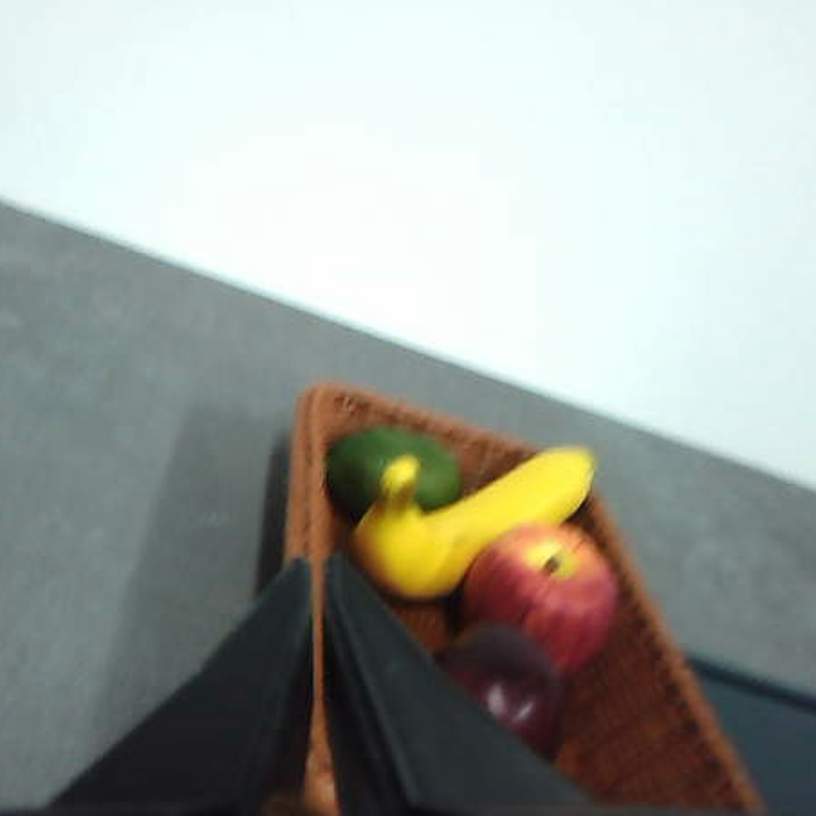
how far forward along the gripper's axis is the basket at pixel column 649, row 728 relative to the finger tips
Report lengths in cm. A rough figure will do. Say it as you would aloud. eighteen centimetres
Tell me whether the apple or the plum is closer to the end effector's fingertips. the plum
Before grasping the basket, what lateral and vertical alignment move is needed, in cm? A rough figure will do. Say it as you would aloud. right fourteen centimetres, down twenty centimetres
What forward distance along the approach axis separates the fingertips from the yellow banana, in cm? A rough figure will do. Say it as you would aloud. twenty-seven centimetres
